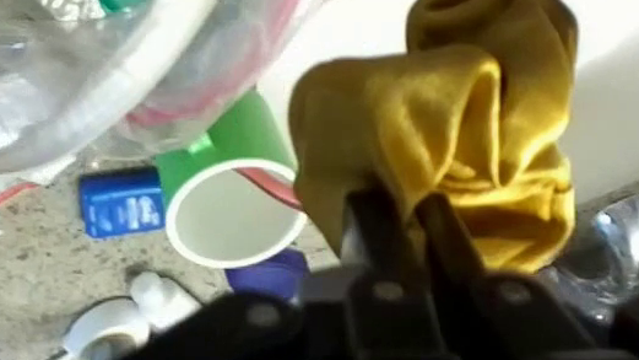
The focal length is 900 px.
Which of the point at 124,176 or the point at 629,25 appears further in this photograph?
the point at 629,25

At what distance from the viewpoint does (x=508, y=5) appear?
17.3 cm

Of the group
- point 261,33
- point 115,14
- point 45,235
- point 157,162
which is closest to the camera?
point 261,33

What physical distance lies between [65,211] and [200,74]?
0.705ft

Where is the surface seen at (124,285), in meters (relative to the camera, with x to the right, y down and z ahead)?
(-0.134, 0.072, 0.608)

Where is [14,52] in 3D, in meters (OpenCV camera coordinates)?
(-0.143, -0.060, 0.409)

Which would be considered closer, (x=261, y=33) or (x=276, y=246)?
(x=261, y=33)

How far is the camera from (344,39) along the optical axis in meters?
0.568

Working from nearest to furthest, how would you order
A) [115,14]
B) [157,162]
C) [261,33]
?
[261,33]
[115,14]
[157,162]

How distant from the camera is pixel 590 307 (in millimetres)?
664

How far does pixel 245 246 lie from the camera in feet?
1.625

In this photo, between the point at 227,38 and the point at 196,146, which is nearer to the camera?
the point at 227,38

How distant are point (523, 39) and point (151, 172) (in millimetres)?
397

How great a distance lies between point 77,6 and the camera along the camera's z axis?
1.453 ft

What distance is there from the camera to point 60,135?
34.0cm

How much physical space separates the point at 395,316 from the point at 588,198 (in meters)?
0.627

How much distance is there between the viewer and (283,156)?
47.7 cm

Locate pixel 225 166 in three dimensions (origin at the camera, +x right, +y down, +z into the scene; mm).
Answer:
(-48, -7, 449)

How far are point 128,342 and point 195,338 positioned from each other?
51.4 centimetres

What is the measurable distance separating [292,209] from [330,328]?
0.358 metres

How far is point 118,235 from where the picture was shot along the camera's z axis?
21.68 inches

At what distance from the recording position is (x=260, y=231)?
49.4cm

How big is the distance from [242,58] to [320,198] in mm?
203
